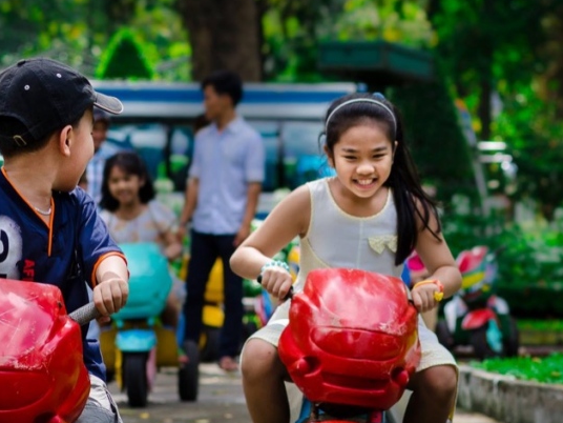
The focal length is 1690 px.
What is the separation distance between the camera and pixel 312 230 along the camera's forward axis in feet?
18.8

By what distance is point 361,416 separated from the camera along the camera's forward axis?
4.92m

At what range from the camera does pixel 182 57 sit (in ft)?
159

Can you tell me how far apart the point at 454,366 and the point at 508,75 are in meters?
26.8

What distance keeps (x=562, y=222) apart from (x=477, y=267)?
28.3ft

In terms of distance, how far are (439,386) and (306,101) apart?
20507 mm

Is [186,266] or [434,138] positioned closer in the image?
[186,266]

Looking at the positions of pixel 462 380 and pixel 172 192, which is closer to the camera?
pixel 462 380

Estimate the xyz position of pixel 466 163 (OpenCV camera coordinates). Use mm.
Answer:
(2691, -693, 24578)

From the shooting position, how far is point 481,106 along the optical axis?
33462mm

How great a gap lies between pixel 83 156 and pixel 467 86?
2909cm

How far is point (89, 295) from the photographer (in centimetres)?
463

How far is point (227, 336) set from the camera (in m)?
12.8

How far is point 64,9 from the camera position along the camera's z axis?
153 ft

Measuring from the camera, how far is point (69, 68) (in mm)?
4390

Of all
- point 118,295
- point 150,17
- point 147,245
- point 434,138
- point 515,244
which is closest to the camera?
point 118,295

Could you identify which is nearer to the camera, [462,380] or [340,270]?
[340,270]

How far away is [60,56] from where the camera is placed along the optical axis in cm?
3793

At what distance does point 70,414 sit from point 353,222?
213 centimetres

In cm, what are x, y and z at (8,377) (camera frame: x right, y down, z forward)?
(-57, 35, 355)

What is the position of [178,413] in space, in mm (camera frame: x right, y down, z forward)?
(-619, 1204, 10110)

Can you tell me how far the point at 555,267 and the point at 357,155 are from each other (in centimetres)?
1464

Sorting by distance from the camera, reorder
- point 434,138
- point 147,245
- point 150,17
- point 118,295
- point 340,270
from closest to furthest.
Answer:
point 118,295, point 340,270, point 147,245, point 434,138, point 150,17
